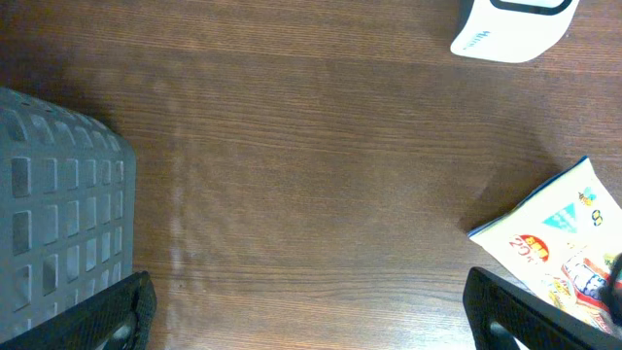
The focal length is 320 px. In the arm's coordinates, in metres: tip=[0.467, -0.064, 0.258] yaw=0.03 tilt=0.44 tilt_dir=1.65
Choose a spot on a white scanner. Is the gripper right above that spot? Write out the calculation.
White scanner: pixel (508, 30)
Where the gripper would land: (318, 200)
Offset right in the image: about 0.181 m
Offset up in the image: about 0.170 m
Image right, in the arm's axes = (cos(yaw), sin(yaw)) = (cos(0.03), sin(0.03)) = (1.000, 0.030)
Image up, in the arm's axes = (-sin(yaw), cos(yaw)) = (-0.030, 1.000)
Move = offset right * image right + offset up * image up = 0.181 * (1.000, 0.030) + 0.170 * (-0.030, 1.000) = (0.176, 0.175) m
Target = tip + move = (0.467, -0.064) + (0.176, 0.175) = (0.643, 0.111) m
Length of the move = sqrt(0.176^2 + 0.175^2) = 0.248 m
Lined up (within 0.02 m)? 0.248 >= 0.02, so no
